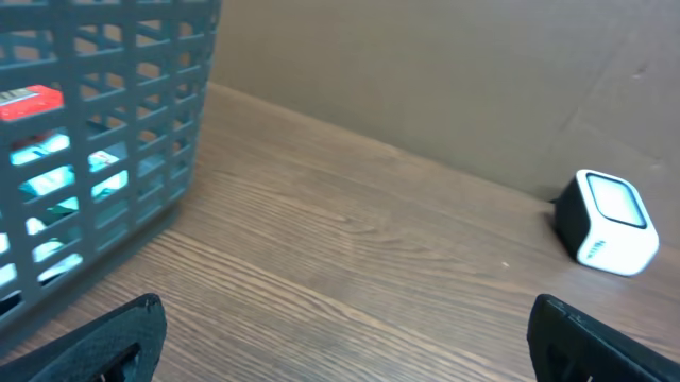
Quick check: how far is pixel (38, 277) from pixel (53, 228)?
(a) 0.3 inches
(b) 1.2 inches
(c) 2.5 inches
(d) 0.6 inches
(b)
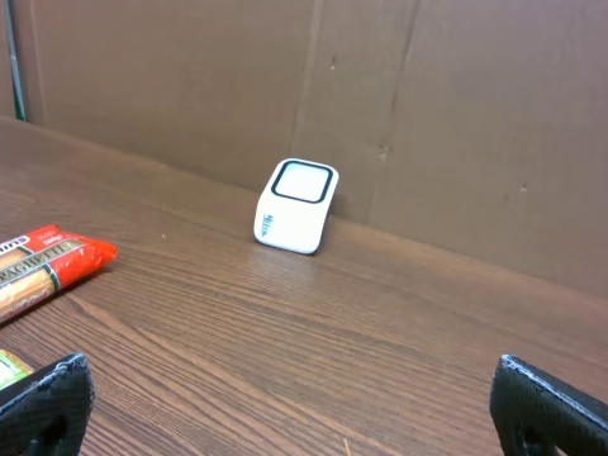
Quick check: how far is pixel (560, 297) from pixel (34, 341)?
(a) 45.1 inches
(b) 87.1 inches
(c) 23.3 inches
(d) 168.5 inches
(c)
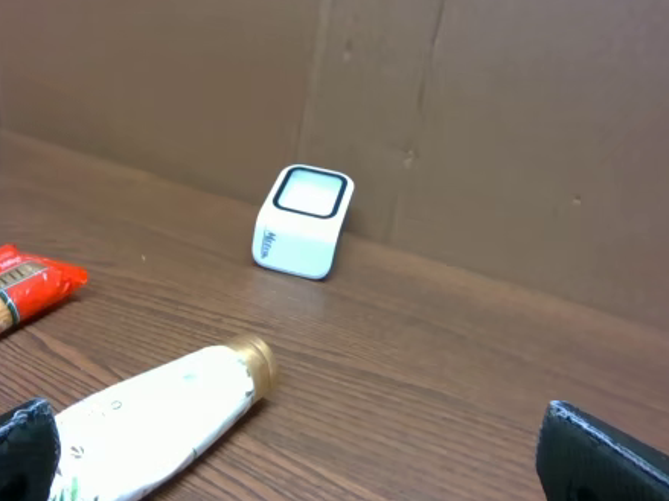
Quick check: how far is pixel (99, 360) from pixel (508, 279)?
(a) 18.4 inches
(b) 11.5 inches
(a)
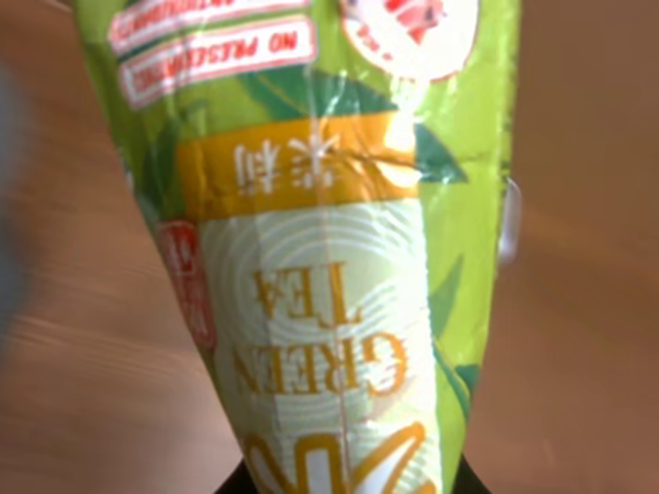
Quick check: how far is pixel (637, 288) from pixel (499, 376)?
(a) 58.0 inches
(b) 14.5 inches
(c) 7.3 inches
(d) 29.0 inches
(b)
